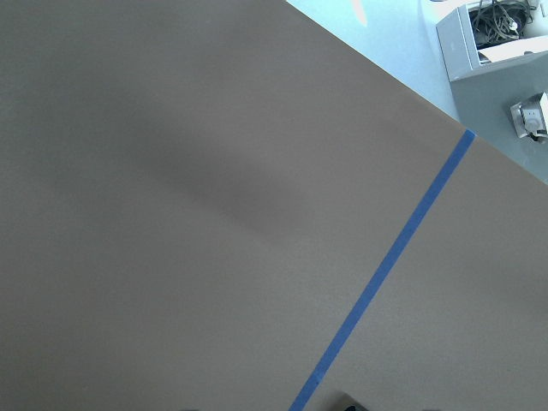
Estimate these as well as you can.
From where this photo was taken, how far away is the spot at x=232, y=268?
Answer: 32.5 centimeters.
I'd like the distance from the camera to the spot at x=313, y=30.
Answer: 32.3 centimeters.
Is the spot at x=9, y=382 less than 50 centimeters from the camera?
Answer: Yep.
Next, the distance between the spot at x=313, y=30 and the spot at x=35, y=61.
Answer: 22.1 centimeters.
